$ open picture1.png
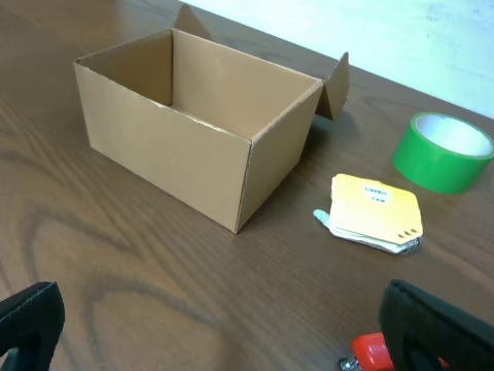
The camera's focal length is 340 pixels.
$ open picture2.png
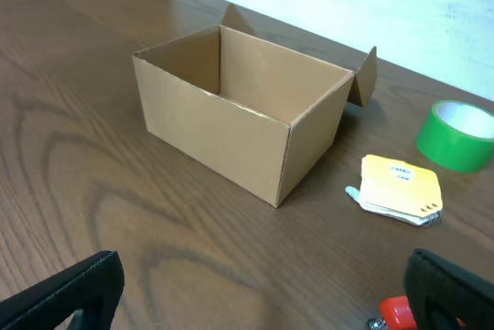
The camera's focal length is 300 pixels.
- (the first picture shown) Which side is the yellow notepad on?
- Right
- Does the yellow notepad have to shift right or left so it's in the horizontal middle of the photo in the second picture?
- Left
